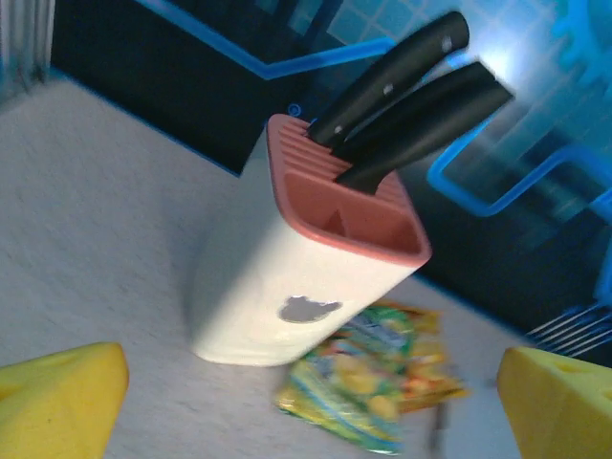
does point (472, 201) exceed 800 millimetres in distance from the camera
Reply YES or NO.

NO

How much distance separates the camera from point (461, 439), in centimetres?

Looks like 45.0 centimetres.

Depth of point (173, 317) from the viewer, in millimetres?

Roughly 359 millimetres.

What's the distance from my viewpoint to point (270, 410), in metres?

Maybe 0.351 metres.

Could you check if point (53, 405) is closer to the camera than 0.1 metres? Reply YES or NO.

YES

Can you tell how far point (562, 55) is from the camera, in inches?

I'd say 16.5 inches.

